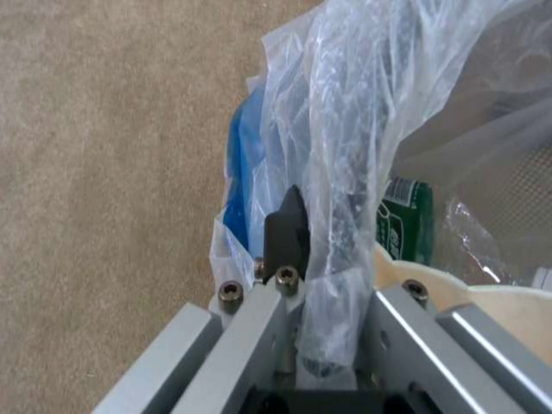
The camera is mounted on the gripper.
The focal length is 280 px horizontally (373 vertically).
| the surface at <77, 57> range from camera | 50.3 cm |
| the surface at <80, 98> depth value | 47.7 cm |
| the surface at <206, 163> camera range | 46.2 cm |
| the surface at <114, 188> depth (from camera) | 43.1 cm |
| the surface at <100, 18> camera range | 53.5 cm |
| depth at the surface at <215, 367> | 6.6 cm |
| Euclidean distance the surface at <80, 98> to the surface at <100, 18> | 14.6 cm |
